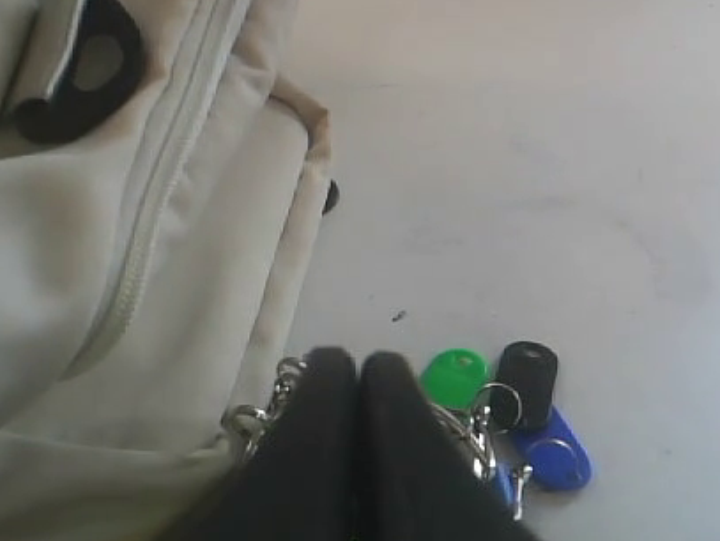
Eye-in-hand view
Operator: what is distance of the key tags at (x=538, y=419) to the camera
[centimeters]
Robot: 30.1 centimeters
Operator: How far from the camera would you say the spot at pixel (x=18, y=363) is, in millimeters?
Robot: 184 millimeters
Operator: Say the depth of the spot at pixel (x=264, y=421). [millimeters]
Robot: 291 millimeters
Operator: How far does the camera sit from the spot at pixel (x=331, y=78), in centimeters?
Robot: 48.8 centimeters
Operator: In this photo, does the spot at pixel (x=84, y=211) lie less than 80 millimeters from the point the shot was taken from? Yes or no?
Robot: No
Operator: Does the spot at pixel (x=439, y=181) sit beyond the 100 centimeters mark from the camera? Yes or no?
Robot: No
